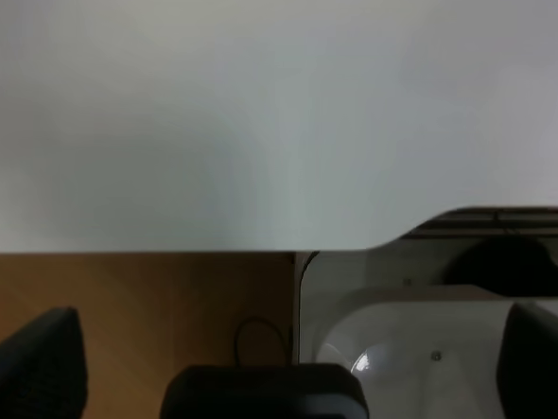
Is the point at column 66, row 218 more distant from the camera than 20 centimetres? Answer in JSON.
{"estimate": true}
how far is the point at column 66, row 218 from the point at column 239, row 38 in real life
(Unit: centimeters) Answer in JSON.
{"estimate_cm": 12.2}
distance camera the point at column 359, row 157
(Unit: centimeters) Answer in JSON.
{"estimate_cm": 29.1}
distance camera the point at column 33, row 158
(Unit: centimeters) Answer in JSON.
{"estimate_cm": 27.9}
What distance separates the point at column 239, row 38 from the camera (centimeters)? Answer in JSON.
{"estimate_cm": 27.2}
